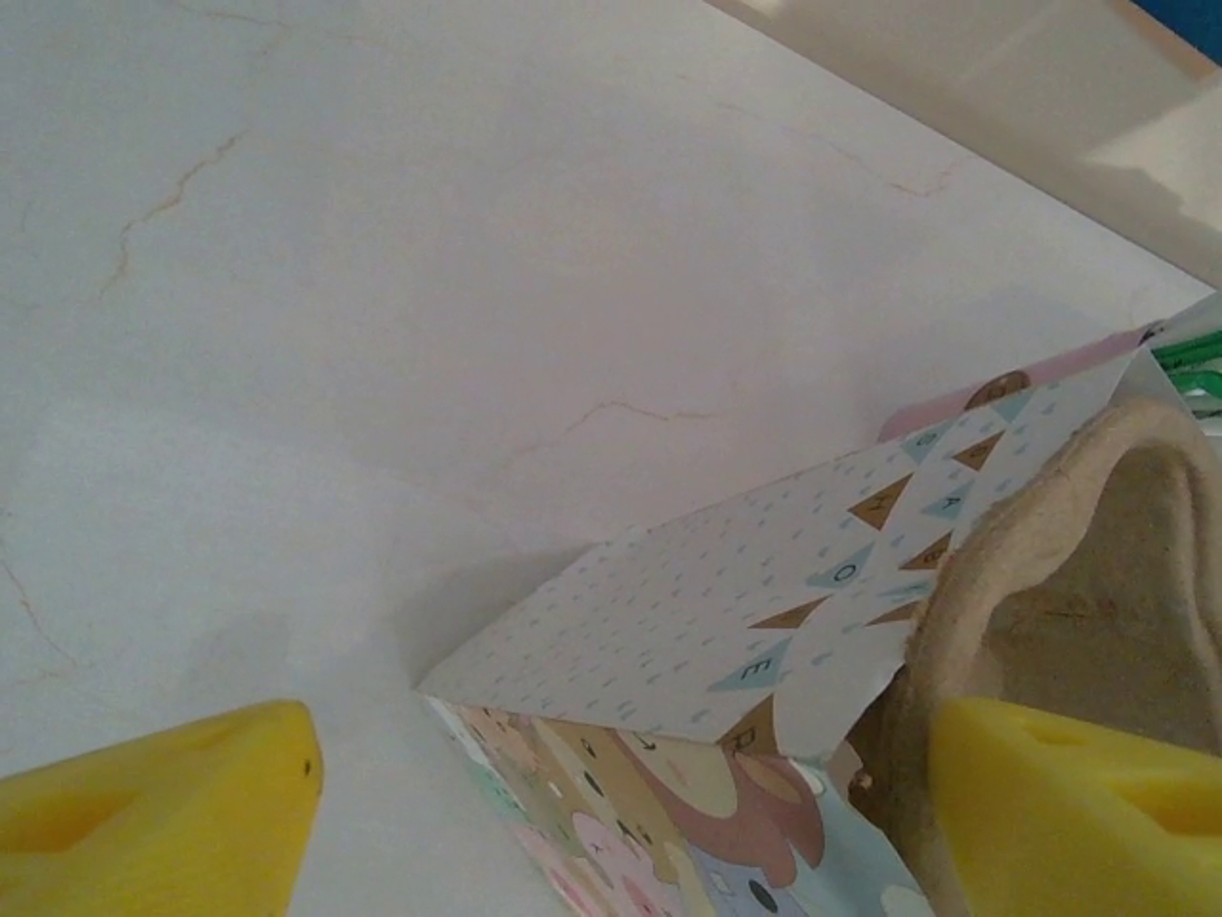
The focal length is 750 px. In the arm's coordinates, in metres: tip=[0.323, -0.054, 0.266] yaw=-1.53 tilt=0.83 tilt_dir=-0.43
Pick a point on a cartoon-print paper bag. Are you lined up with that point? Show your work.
Cartoon-print paper bag: pixel (652, 715)
Spot straight below the gripper: (354, 690)
Gap right in the picture ≈ 0.022 m
Gap up in the picture ≈ 0.001 m
Picture right, in the arm's axes = (cos(yaw), sin(yaw)) = (cos(-1.53), sin(-1.53)) = (0.041, -0.999)
Picture up, in the arm's axes = (-sin(yaw), cos(yaw)) = (0.999, 0.041)
Move = gap right × picture right + gap up × picture up = 0.022 × (0.041, -0.999) + 0.001 × (0.999, 0.041) = (0.002, -0.022) m
New position = tip + move = (0.323, -0.054) + (0.002, -0.022) = (0.325, -0.076) m
Length of the move = √(0.002² + (-0.022)²) = 0.022 m
Lined up (within 0.02 m)? 0.022 ≥ 0.02, so no
